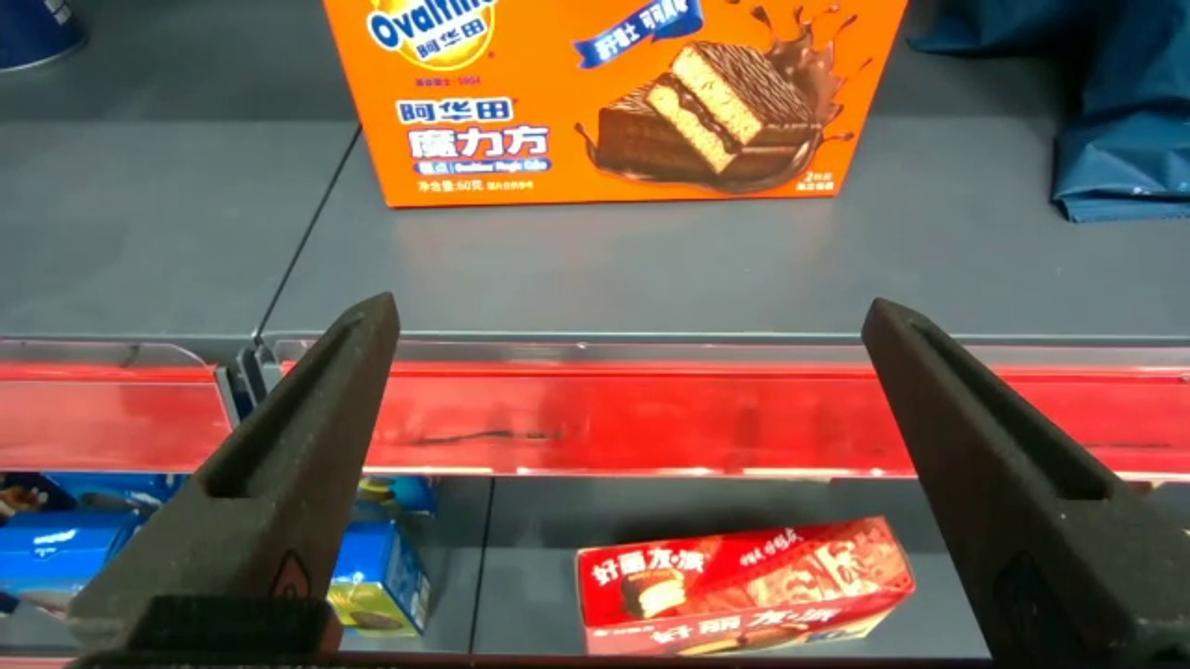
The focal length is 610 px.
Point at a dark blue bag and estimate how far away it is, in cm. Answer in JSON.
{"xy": [1116, 93], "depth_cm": 25.2}
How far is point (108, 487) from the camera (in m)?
0.498
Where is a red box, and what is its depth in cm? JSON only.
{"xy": [744, 586], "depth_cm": 46.1}
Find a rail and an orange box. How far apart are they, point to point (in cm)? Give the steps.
Rail: at (614, 389), depth ≈ 20.1 cm
Orange box: at (614, 93), depth ≈ 22.1 cm
Offset in the image plane ≈ 10.6 cm
Depth offset = 22.1 − 20.1 = 2.0 cm
Distance = √(offset in the image plane² + depth offset²) = √(10.6² + 2.0²) = 10.8 cm
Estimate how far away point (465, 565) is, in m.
0.576
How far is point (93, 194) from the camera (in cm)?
26.2
